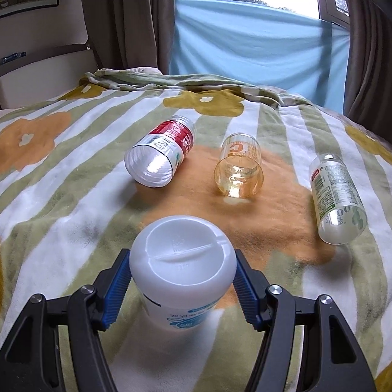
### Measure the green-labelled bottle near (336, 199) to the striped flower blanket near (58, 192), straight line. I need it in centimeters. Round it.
36 cm

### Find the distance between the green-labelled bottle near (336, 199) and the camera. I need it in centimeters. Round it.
15 cm

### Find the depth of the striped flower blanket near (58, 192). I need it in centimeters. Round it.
22 cm

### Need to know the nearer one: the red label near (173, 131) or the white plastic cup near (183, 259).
the white plastic cup

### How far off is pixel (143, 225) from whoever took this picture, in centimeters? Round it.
18 cm

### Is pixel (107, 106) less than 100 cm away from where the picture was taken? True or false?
true

